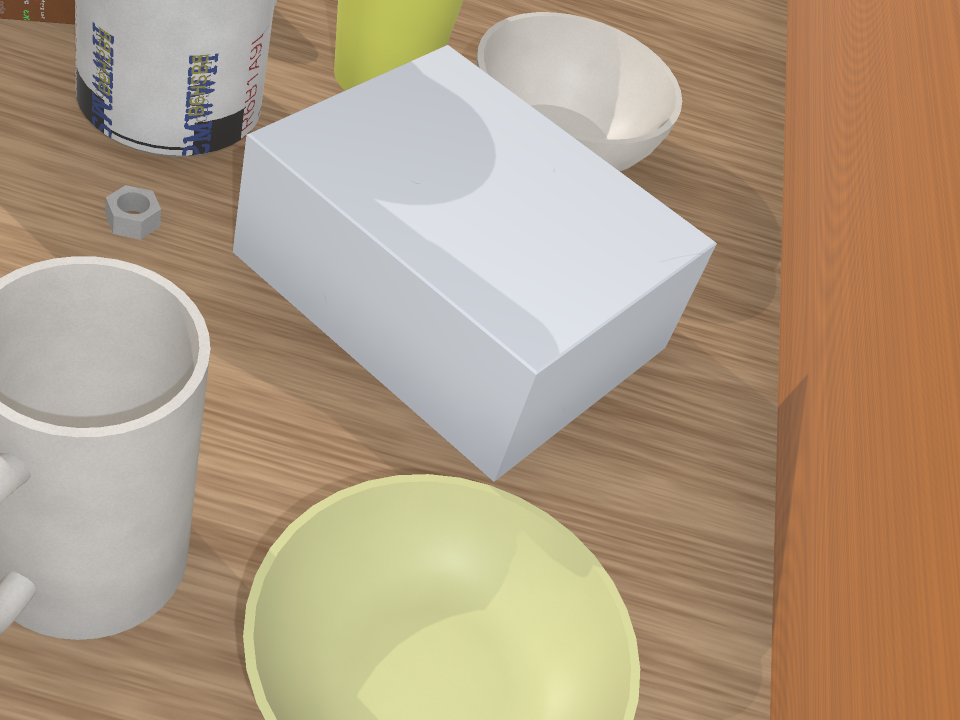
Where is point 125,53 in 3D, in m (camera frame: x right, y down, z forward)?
(-0.142, -0.122, 0.514)

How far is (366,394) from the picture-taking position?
49.4 centimetres

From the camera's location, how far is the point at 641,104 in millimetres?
626

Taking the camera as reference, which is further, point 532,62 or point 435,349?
point 532,62

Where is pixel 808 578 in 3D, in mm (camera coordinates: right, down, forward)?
(113, 75, 441)

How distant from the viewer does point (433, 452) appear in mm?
482

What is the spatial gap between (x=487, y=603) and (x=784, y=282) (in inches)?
9.26

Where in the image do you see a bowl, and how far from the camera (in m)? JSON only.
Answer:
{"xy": [586, 81], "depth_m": 0.639}

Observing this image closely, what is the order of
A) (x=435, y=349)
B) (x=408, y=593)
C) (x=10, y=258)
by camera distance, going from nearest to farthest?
(x=408, y=593) < (x=435, y=349) < (x=10, y=258)

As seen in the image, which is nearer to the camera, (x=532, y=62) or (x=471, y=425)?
(x=471, y=425)

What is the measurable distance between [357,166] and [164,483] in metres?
0.168

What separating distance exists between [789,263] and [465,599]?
0.245 metres

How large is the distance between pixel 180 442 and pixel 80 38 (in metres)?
0.247

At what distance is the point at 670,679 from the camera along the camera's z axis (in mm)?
440

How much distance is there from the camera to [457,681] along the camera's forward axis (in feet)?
1.367

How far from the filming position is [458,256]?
18.23 inches

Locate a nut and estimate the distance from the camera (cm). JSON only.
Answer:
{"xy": [133, 203], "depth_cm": 52.7}

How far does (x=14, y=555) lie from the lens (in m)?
0.372

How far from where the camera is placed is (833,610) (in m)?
0.410
